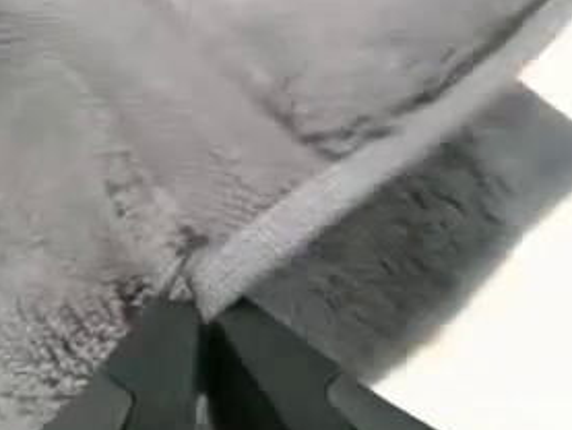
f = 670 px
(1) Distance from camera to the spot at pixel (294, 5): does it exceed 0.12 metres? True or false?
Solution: True.
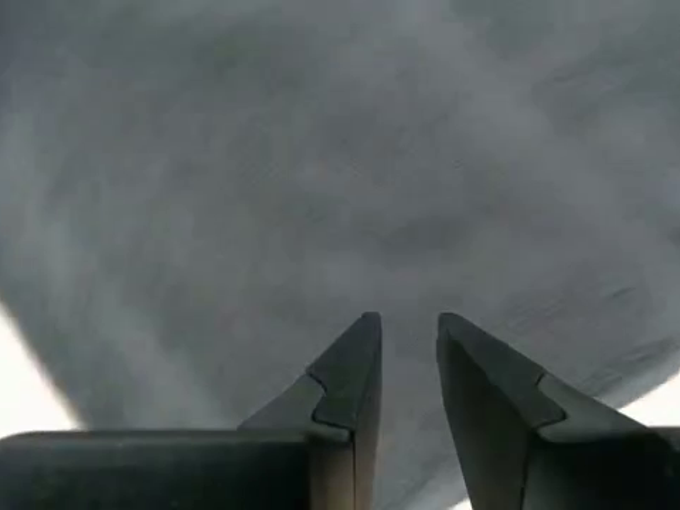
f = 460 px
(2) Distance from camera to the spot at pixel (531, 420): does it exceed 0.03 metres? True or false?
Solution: True.
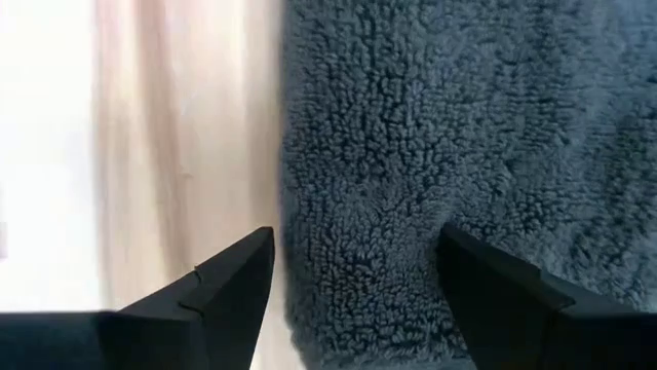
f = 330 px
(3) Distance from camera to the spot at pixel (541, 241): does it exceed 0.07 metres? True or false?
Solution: True.
